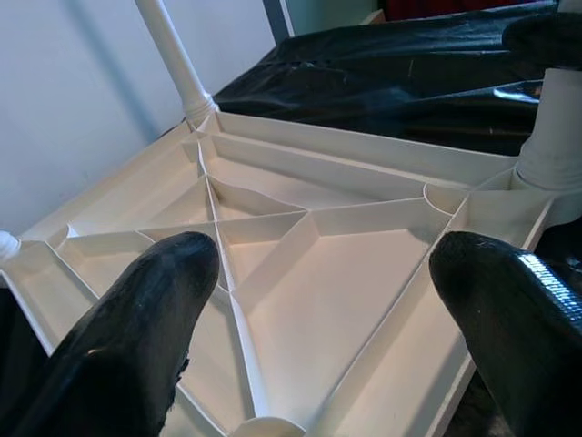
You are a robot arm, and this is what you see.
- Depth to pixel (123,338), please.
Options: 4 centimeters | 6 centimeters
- 6 centimeters
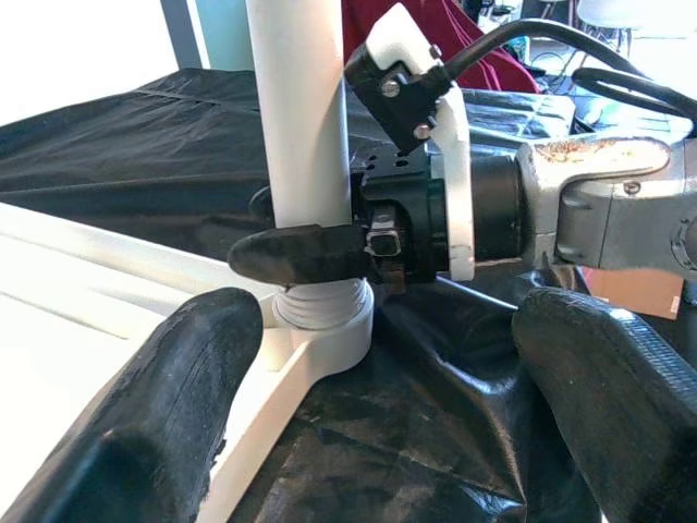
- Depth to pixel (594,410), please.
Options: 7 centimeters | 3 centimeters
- 7 centimeters
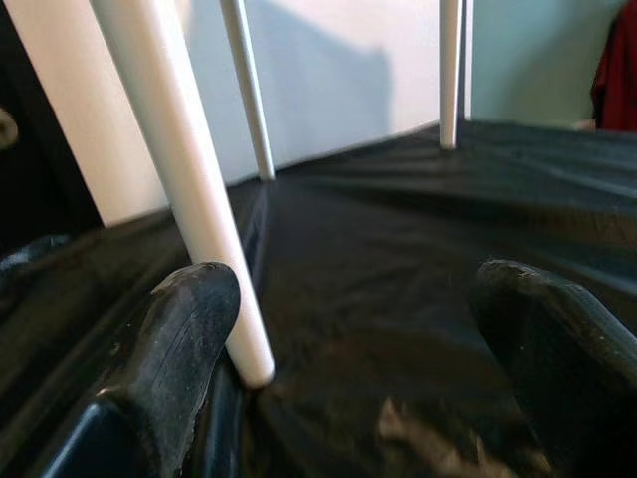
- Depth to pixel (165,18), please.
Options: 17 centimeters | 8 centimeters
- 17 centimeters
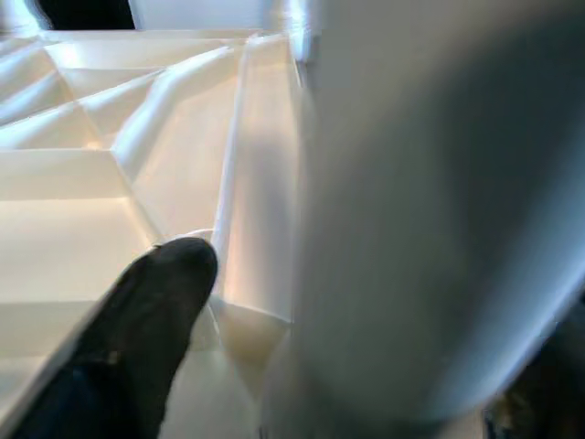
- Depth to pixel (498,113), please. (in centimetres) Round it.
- 5 centimeters
